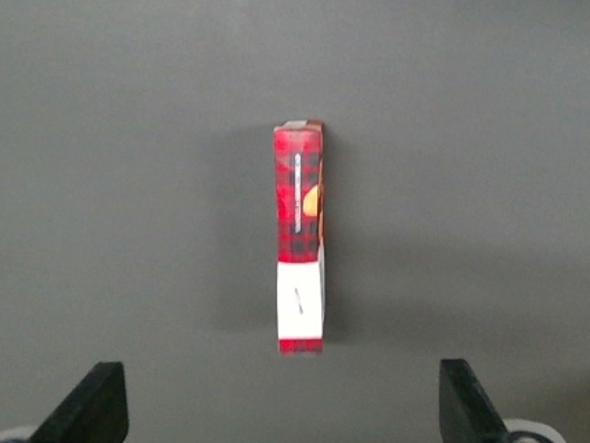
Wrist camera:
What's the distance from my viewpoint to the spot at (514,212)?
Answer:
57.0 cm
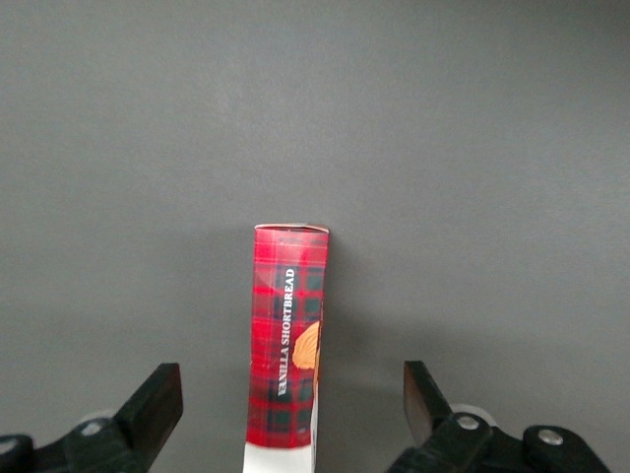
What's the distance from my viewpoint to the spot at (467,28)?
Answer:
30.0 cm
